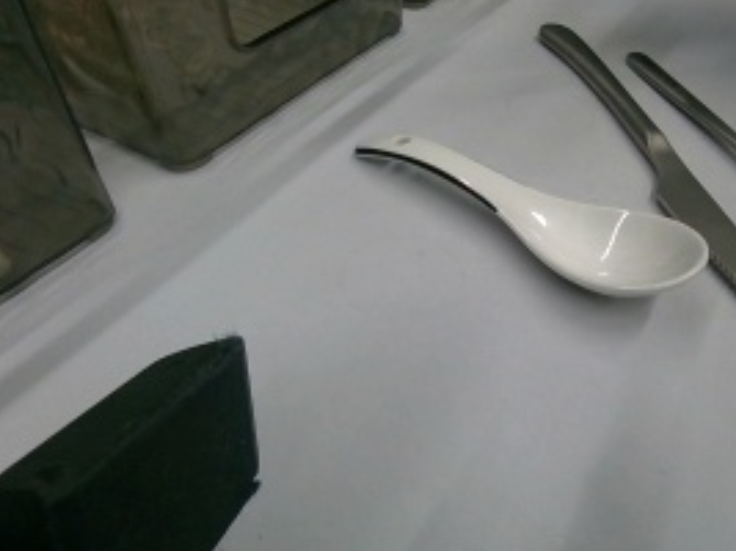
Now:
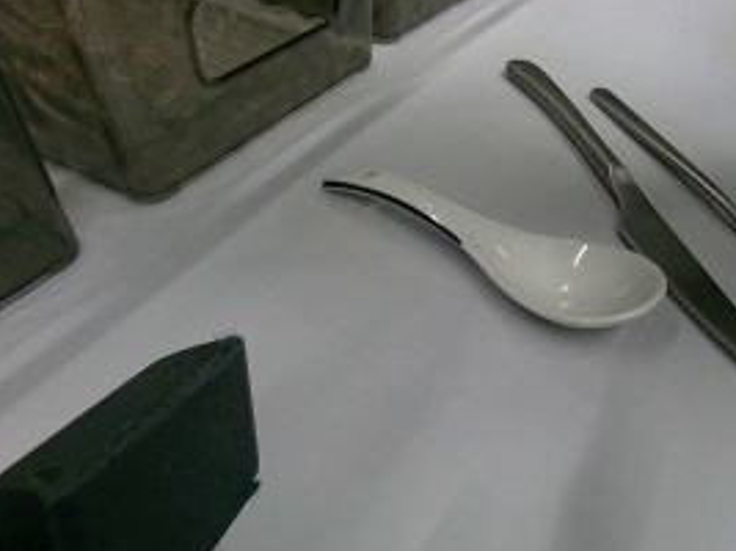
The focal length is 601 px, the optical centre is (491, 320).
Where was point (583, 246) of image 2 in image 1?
[623, 213]
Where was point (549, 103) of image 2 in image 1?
[584, 67]
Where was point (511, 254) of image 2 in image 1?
[547, 222]
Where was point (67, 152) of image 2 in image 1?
[102, 120]
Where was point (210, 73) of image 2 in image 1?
[242, 38]
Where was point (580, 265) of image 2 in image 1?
[620, 232]
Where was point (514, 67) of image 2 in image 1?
[547, 31]
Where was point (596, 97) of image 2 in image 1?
[632, 62]
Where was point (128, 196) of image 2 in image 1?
[162, 164]
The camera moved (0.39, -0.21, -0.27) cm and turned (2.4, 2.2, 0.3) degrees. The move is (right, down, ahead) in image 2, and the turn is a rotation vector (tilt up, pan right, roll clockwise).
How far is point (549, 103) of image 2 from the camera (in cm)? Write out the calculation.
Same point in image 1: (584, 67)
Lens distortion: small
With the camera's turn undone = (584, 67) rotated by (-2.4, -2.2, -0.3) degrees = (558, 97)
Disparity in x = 558 − 549 = 9 px, too small to triangulate
Depth ≈ 29.5 cm
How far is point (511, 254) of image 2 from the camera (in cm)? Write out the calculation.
Same point in image 1: (547, 222)
Lens distortion: small
With the camera's turn undone = (547, 222) rotated by (-2.4, -2.2, -0.3) degrees = (523, 248)
Disparity in x = 523 − 511 = 12 px
Pixels from centre = 523 − 491 = 32 px
Depth = (focal length × move right − pixels from centre × move ahead) / disparity = (601 × 0.39 − 32 × (-0.27)) / 12 = (234.39 − (-8.64)) / 12 = 243.03 / 12 = 20.3 cm
